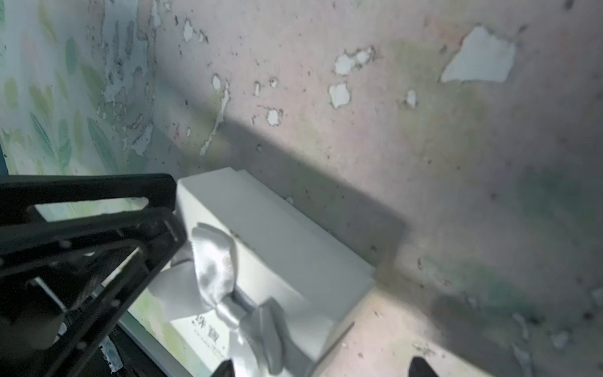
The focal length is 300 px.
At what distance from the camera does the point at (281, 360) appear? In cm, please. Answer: 10.2
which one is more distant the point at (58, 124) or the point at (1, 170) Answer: point at (1, 170)
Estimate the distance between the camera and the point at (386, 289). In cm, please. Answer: 10.8
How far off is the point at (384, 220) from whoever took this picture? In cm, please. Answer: 10.2
